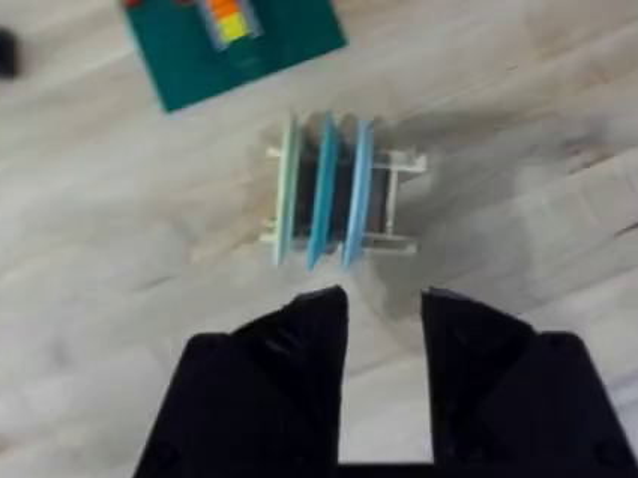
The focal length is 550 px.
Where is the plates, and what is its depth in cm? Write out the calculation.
Location: (326, 190)
Edge pixels: (315, 262), (333, 118)
Apparent size = √((333 - 315)² + (262 - 118)²) = 145 px
Physical size ≈ 9.5 cm
Distance = focal length · physical size / apparent size = 550 · 9.5 / 145 = 36.0 cm
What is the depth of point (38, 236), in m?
0.460
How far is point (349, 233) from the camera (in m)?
0.398
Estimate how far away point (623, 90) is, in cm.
43.8
